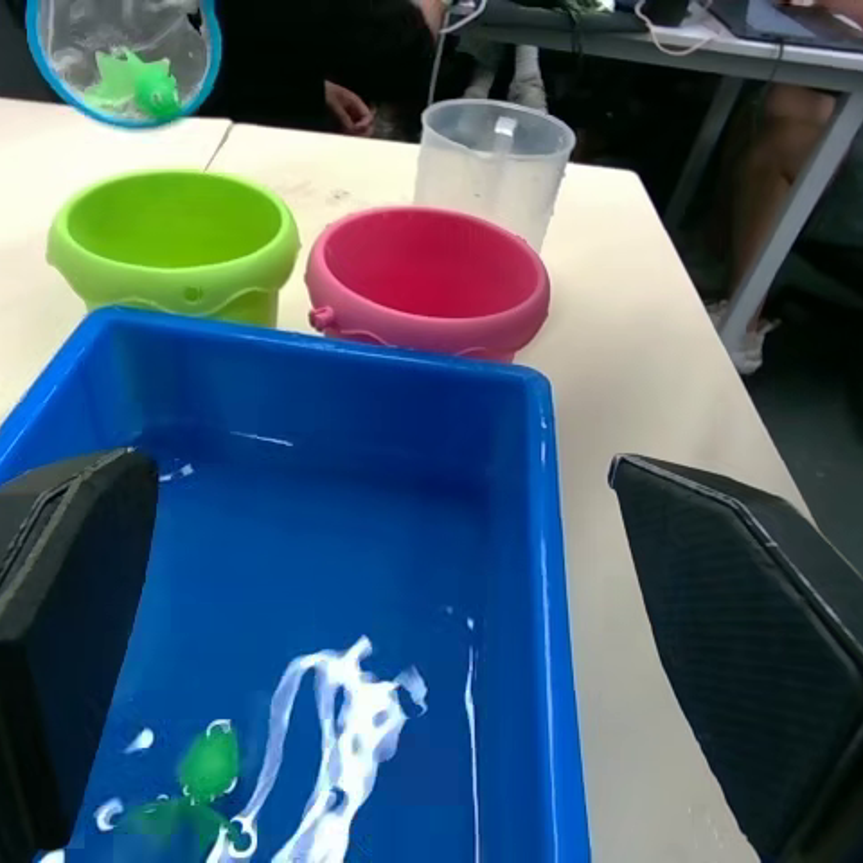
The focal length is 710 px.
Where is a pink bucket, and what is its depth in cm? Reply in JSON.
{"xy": [486, 277], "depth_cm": 34.3}
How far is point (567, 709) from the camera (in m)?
0.167
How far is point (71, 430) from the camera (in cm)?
25.7
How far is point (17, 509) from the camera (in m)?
0.069
